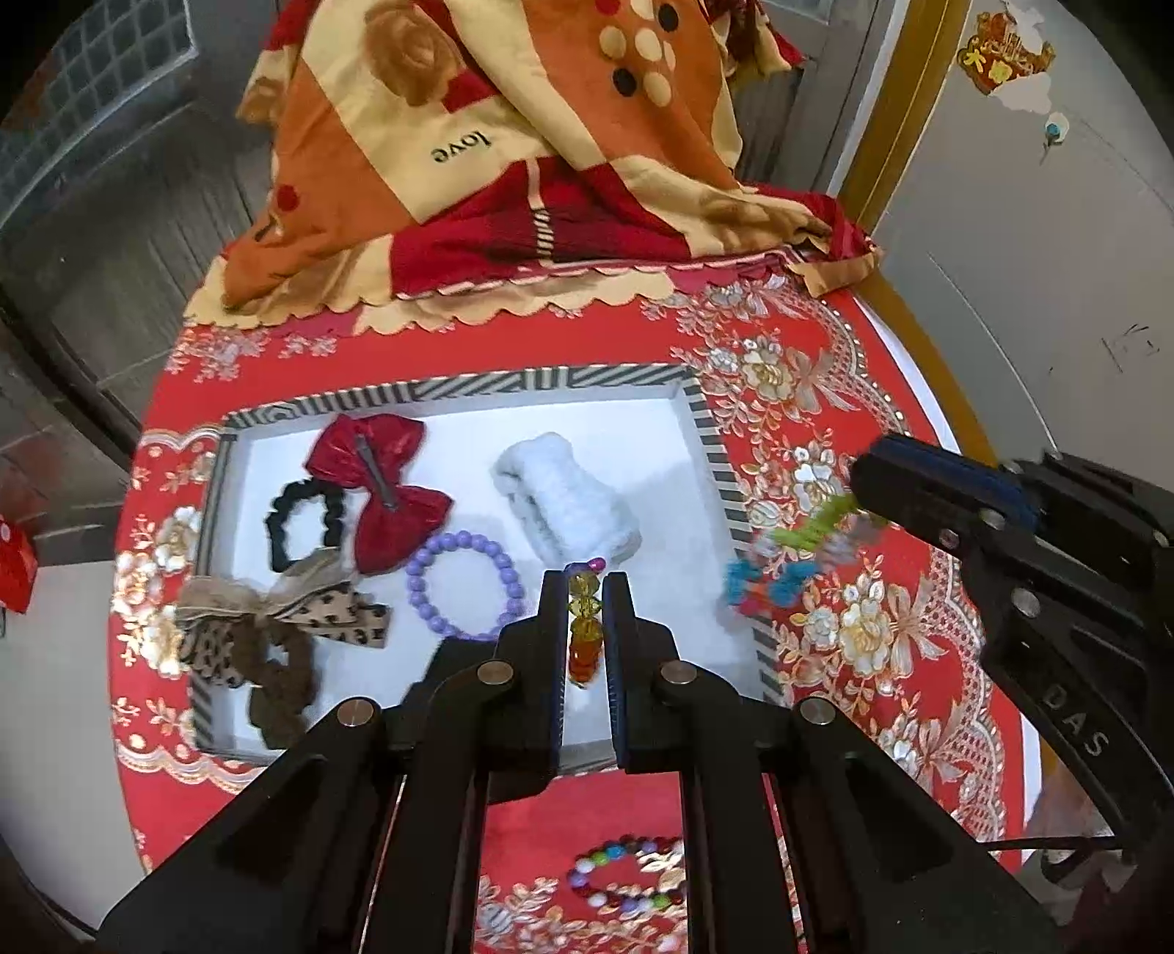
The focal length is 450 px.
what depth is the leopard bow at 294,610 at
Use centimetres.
Close to 20.4 centimetres.
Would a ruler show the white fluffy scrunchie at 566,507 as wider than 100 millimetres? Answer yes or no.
no
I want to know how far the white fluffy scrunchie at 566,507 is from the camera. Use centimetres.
I'd say 23.1 centimetres.
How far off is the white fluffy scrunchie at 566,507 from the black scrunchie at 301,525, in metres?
Around 0.176 metres.
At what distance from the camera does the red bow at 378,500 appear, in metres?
About 0.250 metres from the camera.
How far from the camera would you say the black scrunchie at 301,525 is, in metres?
0.253 metres.
